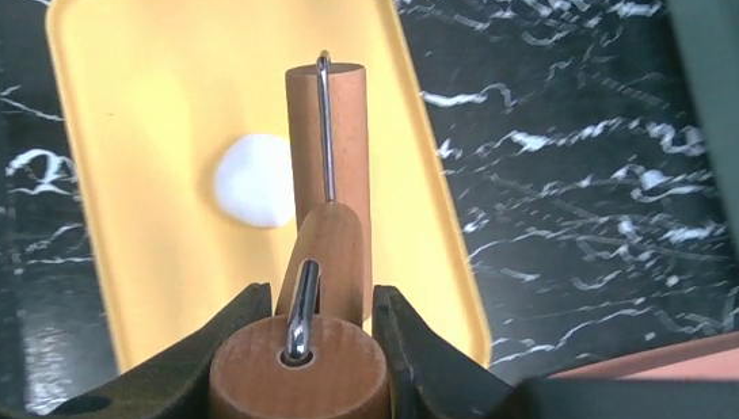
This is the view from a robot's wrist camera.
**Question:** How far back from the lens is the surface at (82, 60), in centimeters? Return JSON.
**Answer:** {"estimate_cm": 35.0}

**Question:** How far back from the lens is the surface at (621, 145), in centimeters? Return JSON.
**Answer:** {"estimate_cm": 46.5}

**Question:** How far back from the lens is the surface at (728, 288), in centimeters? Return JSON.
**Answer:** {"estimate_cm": 46.9}

